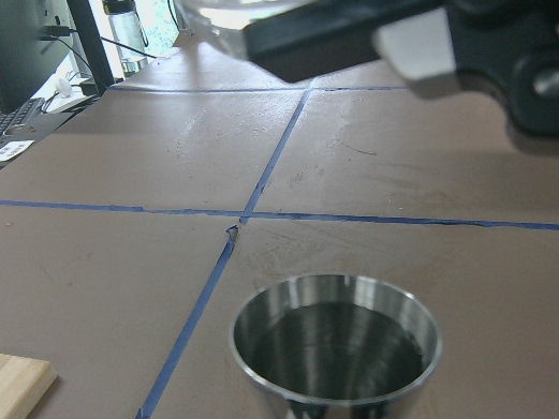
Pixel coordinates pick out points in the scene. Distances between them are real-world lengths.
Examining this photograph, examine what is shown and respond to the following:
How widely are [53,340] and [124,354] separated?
0.072m

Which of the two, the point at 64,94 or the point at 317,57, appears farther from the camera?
the point at 64,94

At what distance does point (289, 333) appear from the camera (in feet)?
0.501

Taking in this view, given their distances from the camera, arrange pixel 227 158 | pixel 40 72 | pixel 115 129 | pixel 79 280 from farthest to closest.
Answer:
pixel 40 72
pixel 115 129
pixel 227 158
pixel 79 280

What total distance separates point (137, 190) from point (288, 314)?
529mm

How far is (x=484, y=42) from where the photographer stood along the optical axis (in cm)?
8.4

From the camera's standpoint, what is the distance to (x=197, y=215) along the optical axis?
57.8cm

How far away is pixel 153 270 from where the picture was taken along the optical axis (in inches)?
19.74

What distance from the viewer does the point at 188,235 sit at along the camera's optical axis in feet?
1.798

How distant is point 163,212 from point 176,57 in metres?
0.670

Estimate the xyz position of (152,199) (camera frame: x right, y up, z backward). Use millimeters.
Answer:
(-156, 12, -620)

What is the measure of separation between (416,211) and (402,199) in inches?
1.07

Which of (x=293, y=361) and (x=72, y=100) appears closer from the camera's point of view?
(x=293, y=361)

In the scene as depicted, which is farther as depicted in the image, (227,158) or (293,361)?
(227,158)

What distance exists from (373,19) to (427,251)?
416 millimetres

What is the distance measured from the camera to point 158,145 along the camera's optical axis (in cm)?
75.7

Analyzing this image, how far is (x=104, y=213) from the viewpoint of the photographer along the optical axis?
1.983 ft

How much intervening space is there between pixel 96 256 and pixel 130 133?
1.065 feet

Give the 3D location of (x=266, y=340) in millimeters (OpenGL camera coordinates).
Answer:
(-4, -39, -148)

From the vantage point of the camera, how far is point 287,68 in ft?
0.344

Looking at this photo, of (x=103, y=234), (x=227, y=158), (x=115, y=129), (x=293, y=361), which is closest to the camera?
(x=293, y=361)

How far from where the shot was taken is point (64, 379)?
39.6 centimetres

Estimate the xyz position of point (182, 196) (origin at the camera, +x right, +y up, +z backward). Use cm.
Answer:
(-11.9, 1.6, -61.9)
